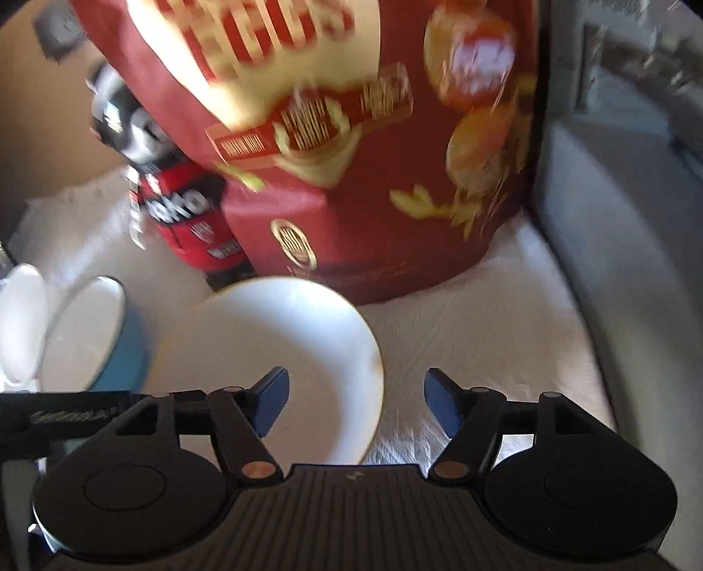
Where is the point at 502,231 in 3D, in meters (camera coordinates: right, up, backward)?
(0.130, 0.058, -0.263)

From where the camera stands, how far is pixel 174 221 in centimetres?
20.1

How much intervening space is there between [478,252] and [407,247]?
0.07m

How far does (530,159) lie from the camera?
0.750ft

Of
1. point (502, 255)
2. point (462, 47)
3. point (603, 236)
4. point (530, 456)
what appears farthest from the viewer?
point (502, 255)

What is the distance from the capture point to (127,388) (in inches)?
8.77

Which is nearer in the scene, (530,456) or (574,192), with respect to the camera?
(530,456)

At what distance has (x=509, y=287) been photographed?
0.763ft

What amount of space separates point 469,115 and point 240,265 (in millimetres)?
205

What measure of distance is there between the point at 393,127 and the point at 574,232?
15.1 centimetres

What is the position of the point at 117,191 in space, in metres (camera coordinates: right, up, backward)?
(-0.293, 0.130, -0.312)

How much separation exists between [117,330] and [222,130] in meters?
0.18

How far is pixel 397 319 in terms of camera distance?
248 mm

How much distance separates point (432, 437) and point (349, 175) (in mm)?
166

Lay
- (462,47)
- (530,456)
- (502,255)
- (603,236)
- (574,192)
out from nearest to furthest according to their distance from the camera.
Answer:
(530,456)
(462,47)
(603,236)
(574,192)
(502,255)

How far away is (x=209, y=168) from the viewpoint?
0.573 ft

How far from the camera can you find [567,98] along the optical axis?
17.0 cm

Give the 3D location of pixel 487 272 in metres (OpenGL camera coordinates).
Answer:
(0.107, 0.020, -0.247)

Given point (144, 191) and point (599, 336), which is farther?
point (144, 191)

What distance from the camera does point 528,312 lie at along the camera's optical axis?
215 millimetres

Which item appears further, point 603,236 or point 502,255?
point 502,255

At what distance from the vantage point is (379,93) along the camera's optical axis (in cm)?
13.8

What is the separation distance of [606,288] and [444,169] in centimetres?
12.7
